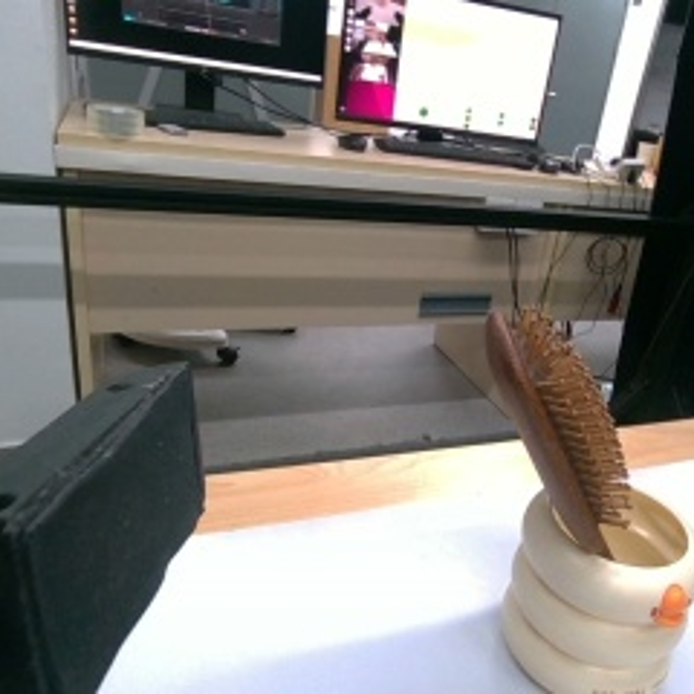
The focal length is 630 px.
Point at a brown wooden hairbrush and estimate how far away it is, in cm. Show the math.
Position in the image: (545, 380)
Opposite edges: (518, 321), (610, 524)
Size in the image = √((610 - 518)² + (524 - 321)²) = 223 px
Real size ≈ 10.9 cm
Distance = focal length · real size / size in the image = 630 · 10.9 / 223 = 30.8 cm
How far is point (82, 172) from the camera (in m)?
1.173
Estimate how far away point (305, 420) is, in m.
1.736
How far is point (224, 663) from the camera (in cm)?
34.7
